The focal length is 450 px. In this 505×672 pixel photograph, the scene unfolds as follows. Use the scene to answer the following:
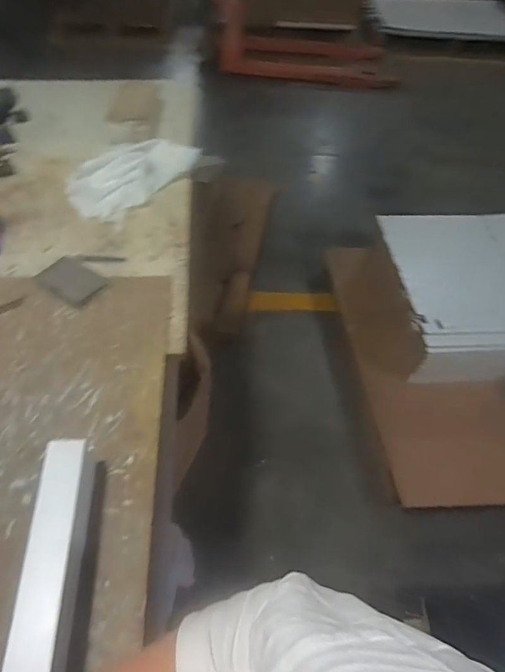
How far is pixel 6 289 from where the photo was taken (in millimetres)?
733

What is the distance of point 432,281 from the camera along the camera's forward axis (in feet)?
5.498

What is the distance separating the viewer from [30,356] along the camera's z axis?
0.652 meters

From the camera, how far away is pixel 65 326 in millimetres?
692

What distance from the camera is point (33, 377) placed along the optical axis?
0.628m

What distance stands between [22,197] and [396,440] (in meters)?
1.384

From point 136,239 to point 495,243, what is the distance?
4.899 feet

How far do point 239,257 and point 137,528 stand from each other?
5.915 ft

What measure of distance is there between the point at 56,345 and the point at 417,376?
1.284m

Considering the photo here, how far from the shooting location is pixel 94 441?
0.568 m

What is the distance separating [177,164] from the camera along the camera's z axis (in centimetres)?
100.4

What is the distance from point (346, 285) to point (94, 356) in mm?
1634

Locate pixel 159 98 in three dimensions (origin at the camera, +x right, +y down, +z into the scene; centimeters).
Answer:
(-26.5, -67.5, 123.9)

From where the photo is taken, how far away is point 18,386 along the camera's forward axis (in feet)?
2.023

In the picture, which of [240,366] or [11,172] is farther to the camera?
[240,366]

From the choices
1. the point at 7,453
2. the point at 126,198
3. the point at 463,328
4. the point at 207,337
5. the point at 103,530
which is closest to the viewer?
the point at 103,530

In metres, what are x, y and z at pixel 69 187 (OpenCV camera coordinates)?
(-0.394, -0.320, 0.920)

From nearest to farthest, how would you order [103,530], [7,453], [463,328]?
[103,530] < [7,453] < [463,328]

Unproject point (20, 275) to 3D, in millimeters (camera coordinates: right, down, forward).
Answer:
(-414, -107, 756)

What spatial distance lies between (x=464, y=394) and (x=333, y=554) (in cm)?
67.2

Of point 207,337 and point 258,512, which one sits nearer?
point 258,512

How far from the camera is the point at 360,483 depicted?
1.502 meters

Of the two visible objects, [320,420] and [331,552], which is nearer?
[331,552]
